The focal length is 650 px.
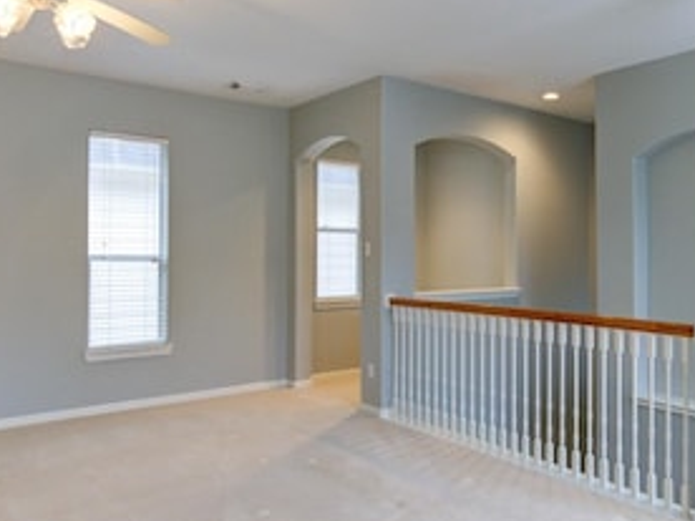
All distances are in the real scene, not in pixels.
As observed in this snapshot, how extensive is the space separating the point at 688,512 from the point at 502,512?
892 millimetres

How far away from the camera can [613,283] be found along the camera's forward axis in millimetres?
4713

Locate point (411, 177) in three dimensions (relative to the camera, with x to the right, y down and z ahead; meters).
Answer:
(0.57, -0.68, 5.31)

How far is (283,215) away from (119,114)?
5.24 ft

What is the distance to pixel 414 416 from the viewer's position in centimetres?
492

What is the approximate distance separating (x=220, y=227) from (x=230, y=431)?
1.99 m

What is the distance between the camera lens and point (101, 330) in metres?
5.80

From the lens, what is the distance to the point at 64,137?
18.3ft

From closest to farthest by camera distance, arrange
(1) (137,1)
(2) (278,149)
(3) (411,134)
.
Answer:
(1) (137,1), (3) (411,134), (2) (278,149)

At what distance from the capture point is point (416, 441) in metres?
4.47

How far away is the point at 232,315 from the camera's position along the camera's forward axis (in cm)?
628

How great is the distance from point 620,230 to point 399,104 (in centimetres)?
203

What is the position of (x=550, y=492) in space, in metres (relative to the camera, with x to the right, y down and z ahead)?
(1.10, 1.24, 3.34)

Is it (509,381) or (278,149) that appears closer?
(509,381)

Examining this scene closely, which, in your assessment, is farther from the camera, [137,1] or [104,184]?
[104,184]

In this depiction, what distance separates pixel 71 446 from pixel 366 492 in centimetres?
220

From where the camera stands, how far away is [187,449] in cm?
458

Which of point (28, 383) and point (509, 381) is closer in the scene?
point (509, 381)

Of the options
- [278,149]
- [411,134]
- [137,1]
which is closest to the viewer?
[137,1]

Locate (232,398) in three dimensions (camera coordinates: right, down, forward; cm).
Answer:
(-90, 120, 606)

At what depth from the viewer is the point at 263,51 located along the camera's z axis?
184 inches

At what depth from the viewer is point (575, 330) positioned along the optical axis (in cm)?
349

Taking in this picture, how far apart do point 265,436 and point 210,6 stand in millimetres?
2799
